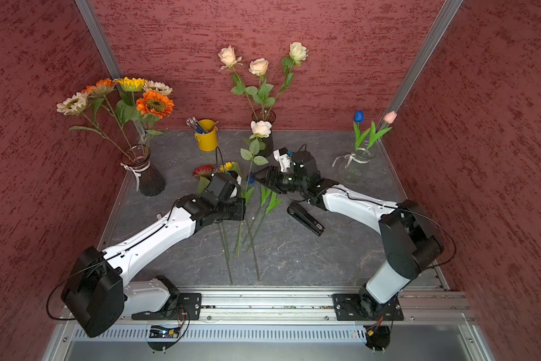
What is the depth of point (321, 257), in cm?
85.7
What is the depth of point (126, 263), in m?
0.432
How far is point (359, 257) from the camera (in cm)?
85.7
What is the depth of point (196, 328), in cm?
72.4
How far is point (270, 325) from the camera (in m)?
0.748
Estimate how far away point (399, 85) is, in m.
1.066
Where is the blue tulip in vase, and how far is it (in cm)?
(358, 115), 88.2 cm
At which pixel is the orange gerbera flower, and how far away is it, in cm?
(103, 87), 74.6 cm
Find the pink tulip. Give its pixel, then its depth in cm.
(375, 134), 92.0 cm
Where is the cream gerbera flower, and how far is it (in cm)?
(150, 85), 79.8 cm
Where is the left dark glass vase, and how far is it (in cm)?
(136, 157), 90.5 cm
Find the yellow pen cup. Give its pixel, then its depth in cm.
(208, 141), 110.8 cm
